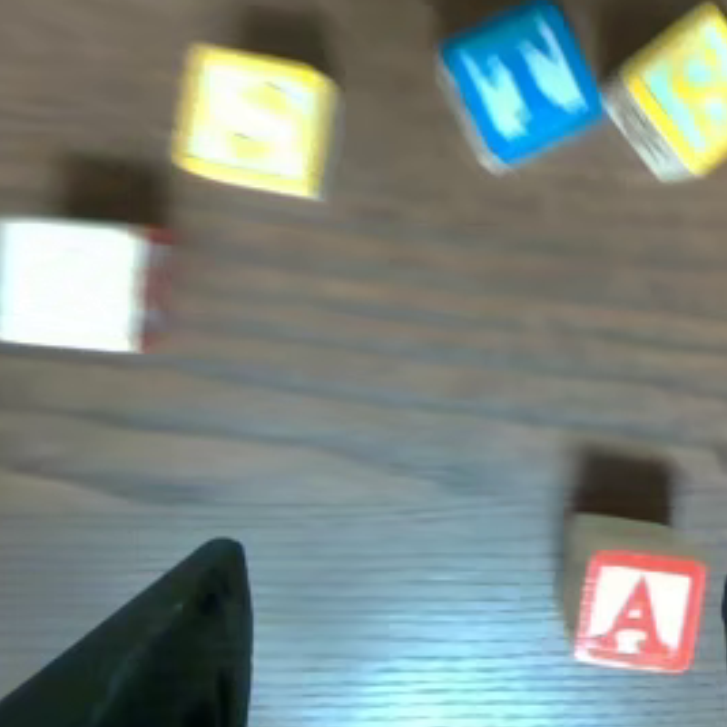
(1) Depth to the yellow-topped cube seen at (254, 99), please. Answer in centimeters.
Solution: 20.8 cm
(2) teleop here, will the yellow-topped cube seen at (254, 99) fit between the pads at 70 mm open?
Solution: yes
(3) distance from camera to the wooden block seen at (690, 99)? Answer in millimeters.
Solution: 216 mm
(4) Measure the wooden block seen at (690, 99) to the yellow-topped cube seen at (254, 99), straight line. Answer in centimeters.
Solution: 10.5 cm
